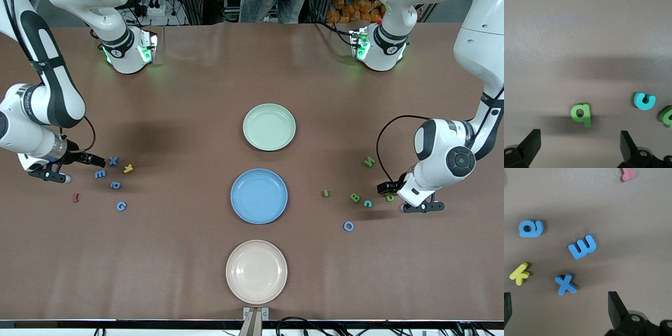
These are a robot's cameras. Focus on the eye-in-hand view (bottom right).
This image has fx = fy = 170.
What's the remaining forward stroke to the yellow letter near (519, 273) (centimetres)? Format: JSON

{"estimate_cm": 8.6}

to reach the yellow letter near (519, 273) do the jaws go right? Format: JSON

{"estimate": false}

